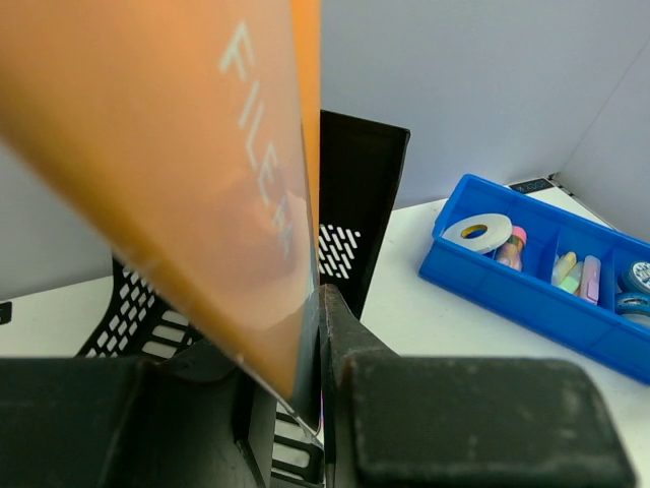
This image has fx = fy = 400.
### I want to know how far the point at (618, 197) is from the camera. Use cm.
roughly 80.2 centimeters

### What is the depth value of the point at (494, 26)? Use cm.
roughly 53.1 centimeters

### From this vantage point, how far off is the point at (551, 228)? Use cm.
roughly 64.7 centimeters

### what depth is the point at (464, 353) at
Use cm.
roughly 52.4 centimeters

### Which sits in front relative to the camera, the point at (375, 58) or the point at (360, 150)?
the point at (360, 150)

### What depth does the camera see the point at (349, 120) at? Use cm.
roughly 36.4 centimeters

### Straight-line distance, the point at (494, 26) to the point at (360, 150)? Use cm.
roughly 32.0 centimeters

